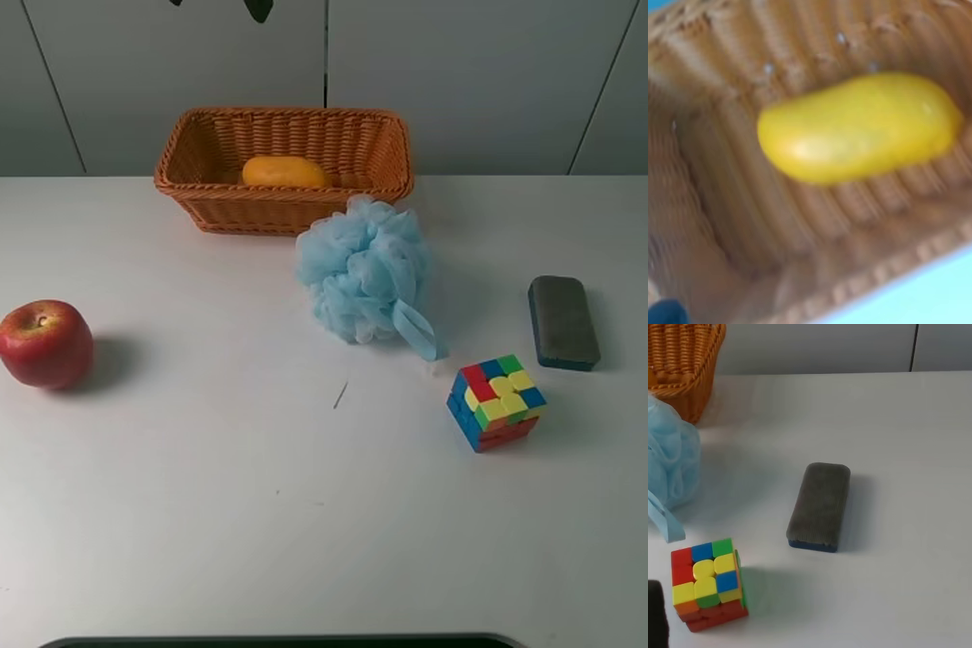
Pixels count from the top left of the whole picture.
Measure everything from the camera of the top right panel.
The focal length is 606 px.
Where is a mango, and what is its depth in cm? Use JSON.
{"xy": [860, 126], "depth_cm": 37.8}
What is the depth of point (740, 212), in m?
0.413
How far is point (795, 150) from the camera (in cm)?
37.9
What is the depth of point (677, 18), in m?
0.355
